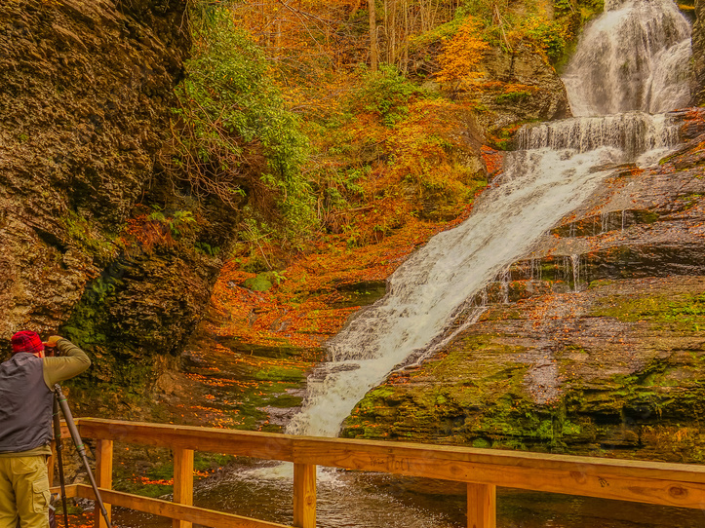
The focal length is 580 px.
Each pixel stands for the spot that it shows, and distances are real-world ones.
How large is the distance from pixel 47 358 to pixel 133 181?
5.53 meters

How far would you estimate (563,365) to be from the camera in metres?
10.3

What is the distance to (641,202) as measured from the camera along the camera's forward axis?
14.7 m

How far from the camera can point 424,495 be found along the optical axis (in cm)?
890

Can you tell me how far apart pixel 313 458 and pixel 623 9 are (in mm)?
28282

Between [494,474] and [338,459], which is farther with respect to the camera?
[338,459]

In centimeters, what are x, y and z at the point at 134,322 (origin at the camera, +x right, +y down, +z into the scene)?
(-369, 100, 982)

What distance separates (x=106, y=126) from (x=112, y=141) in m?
0.23

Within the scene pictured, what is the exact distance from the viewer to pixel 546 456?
8.21ft

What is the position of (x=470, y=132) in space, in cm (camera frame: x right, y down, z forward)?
(449, -502, 2233)

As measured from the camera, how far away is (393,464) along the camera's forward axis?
292 centimetres

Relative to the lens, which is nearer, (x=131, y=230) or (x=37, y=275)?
(x=37, y=275)

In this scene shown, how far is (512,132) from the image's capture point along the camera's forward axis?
22712mm

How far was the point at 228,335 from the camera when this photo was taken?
14249 mm

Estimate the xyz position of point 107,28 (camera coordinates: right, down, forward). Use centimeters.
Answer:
(-347, -333, 839)

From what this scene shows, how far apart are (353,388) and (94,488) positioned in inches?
337

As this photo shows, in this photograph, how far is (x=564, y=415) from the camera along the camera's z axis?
9799mm

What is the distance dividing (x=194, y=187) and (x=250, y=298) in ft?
24.1

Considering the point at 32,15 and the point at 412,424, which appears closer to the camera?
the point at 32,15

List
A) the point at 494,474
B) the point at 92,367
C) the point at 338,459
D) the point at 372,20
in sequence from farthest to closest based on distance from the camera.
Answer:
the point at 372,20 > the point at 92,367 > the point at 338,459 > the point at 494,474

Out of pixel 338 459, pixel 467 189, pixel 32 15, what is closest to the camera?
pixel 338 459

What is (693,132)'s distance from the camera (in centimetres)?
1772

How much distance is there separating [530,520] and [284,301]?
11.5 m
